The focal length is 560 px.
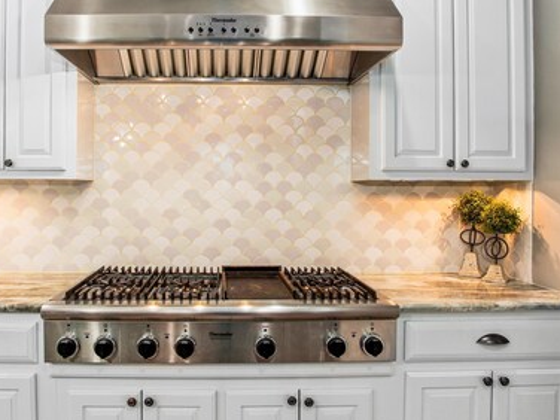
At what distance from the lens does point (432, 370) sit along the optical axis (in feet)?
6.82

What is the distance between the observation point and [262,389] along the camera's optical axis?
2007 millimetres

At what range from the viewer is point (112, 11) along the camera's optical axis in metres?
1.89

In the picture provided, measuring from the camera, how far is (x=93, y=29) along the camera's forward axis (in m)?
1.86

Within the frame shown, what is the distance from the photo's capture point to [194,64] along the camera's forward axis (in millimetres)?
2384

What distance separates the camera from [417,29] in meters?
2.30

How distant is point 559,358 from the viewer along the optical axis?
2129mm

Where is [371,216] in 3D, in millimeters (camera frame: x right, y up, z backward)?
(433, -29, -2691)

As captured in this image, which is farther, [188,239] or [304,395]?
[188,239]

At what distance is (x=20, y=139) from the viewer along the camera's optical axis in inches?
88.0

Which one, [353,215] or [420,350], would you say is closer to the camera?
[420,350]

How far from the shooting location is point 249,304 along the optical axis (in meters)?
1.96

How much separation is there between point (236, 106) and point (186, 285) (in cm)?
89

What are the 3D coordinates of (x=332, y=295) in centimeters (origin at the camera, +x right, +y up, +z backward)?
(19, -31, -208)

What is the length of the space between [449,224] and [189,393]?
1466 mm

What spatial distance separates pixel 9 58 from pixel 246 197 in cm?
120

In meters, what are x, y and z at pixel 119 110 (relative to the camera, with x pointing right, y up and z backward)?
(-0.75, 0.47, -2.55)

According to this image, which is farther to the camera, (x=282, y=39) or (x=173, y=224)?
(x=173, y=224)

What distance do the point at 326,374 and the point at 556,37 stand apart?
1584 millimetres

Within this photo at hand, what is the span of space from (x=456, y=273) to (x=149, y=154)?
1.56m

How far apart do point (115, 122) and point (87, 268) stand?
70cm
